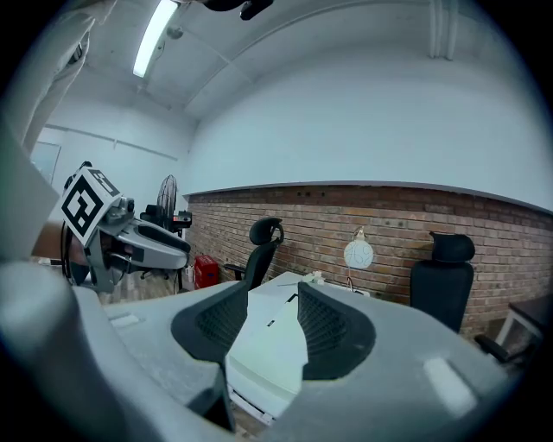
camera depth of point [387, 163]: 55.7 cm
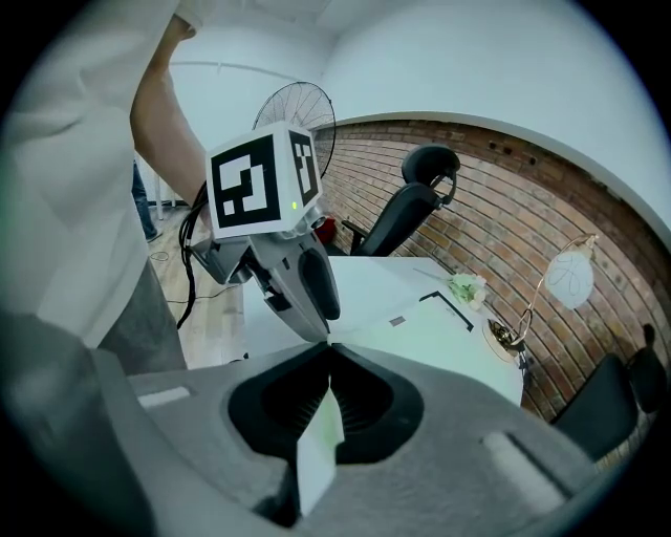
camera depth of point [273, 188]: 8.2 cm
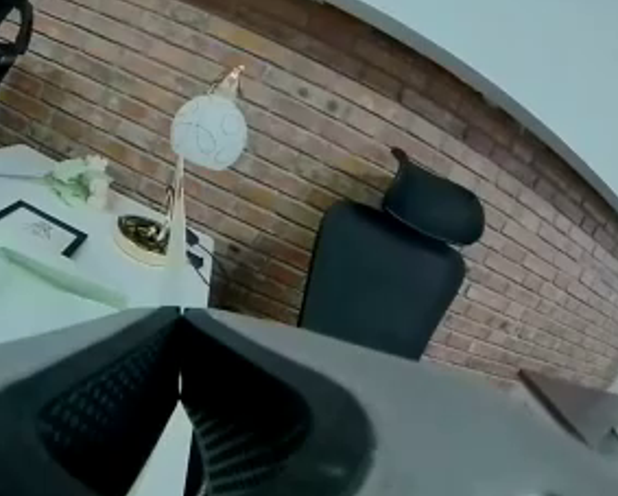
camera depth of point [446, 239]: 84.2 cm
